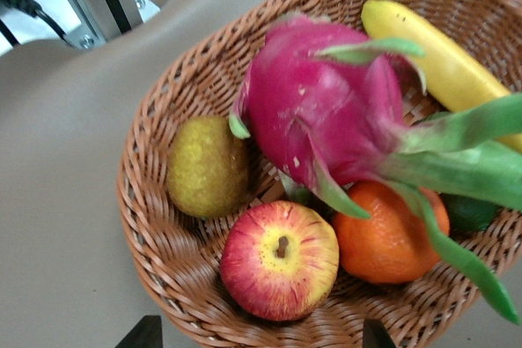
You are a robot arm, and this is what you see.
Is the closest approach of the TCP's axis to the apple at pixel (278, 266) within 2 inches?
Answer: yes
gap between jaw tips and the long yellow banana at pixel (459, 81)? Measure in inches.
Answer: About 9.3 inches straight-line.
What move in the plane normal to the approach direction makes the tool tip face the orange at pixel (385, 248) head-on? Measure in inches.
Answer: Just 2.7 inches to the right and 1.4 inches up.
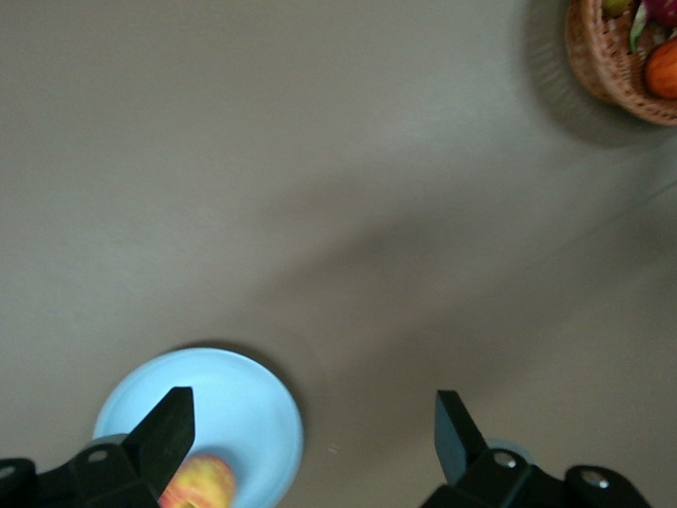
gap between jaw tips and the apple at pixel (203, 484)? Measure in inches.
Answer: About 11.5 inches straight-line.
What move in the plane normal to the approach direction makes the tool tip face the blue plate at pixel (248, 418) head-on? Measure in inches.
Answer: Just 3.6 inches to the left and 5.2 inches down.
